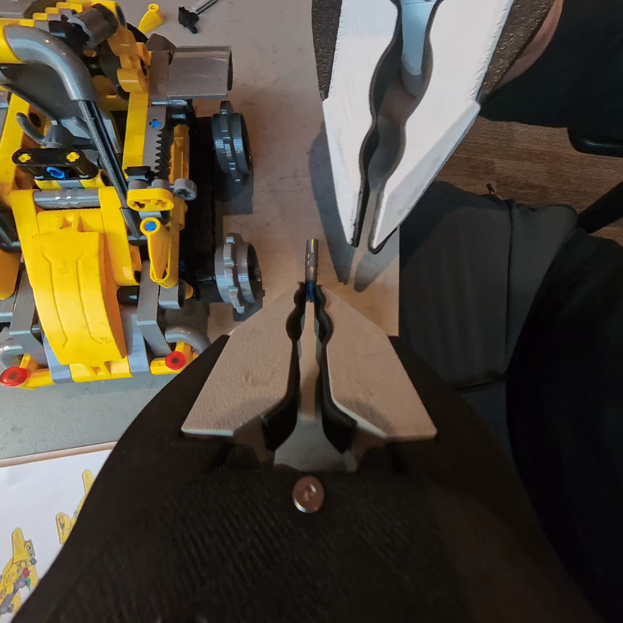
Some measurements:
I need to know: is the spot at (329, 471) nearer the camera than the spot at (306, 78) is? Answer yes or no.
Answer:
Yes
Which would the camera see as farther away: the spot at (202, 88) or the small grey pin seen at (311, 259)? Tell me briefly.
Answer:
The small grey pin seen at (311, 259) is the more distant one.
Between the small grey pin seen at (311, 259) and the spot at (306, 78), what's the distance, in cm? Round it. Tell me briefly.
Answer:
Around 15 centimeters.
